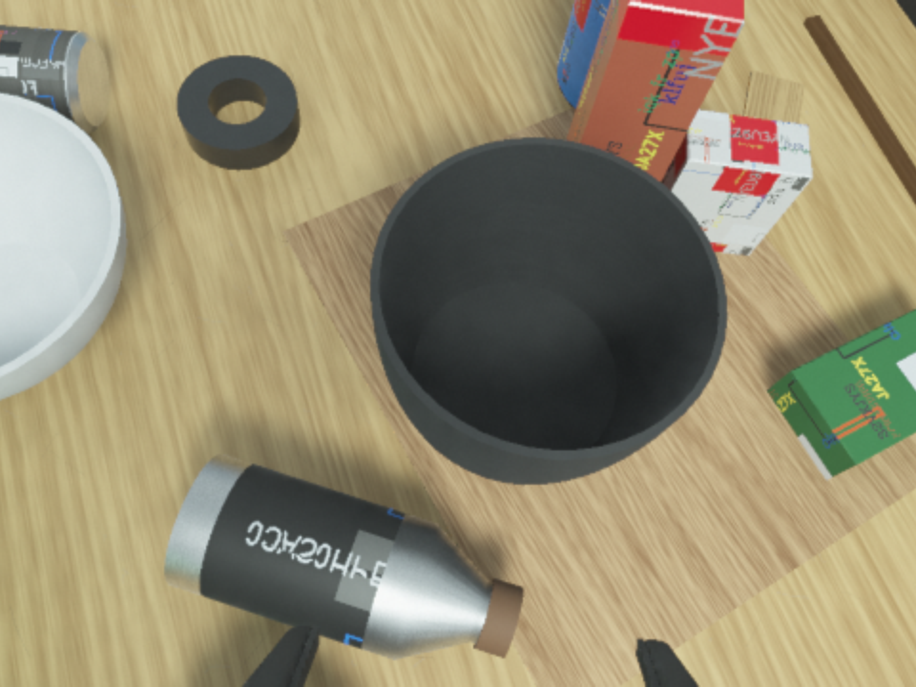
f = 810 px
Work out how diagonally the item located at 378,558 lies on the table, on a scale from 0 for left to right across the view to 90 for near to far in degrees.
17°
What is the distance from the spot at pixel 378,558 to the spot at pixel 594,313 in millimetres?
179 mm
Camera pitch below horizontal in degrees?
66°
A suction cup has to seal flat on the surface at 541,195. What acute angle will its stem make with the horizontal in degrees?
6°
